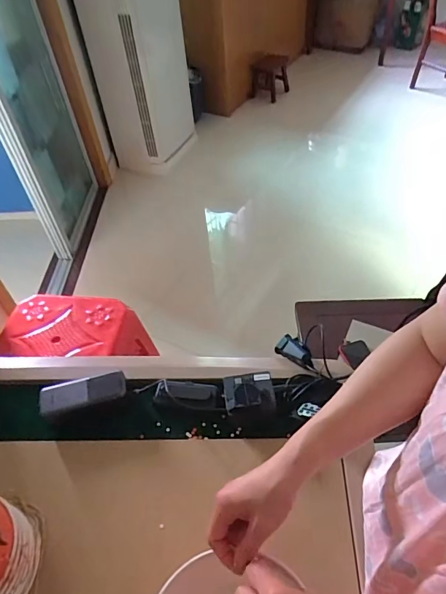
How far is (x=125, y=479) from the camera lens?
599 millimetres

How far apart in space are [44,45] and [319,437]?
2529 mm

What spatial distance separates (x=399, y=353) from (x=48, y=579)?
0.509 m

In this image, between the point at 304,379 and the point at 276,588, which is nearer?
the point at 276,588

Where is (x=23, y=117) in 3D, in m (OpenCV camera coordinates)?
(-0.884, -0.796, 2.046)

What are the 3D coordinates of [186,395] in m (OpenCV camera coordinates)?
(-0.058, 0.159, 0.679)

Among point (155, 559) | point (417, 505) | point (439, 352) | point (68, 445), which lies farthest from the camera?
point (68, 445)

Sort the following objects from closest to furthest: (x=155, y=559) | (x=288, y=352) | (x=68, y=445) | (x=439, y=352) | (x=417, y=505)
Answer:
(x=417, y=505) → (x=439, y=352) → (x=155, y=559) → (x=68, y=445) → (x=288, y=352)

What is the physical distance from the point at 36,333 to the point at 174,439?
1.859ft

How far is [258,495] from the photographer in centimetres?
39.1

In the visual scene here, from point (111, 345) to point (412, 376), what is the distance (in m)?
0.746

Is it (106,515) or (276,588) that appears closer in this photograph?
(276,588)

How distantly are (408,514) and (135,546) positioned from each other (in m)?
0.370

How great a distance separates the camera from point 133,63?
2.277 metres

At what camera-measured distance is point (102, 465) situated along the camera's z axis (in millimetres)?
612

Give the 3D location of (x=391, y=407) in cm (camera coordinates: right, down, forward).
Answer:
(17.4, 11.4, 41.8)

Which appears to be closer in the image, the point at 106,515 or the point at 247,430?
the point at 106,515

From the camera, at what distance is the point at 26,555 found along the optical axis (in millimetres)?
506

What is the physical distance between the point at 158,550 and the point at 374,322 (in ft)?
2.912

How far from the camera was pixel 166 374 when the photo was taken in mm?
731

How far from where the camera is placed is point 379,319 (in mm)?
1211

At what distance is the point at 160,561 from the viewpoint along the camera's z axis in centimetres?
54.0

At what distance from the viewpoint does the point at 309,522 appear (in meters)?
0.558
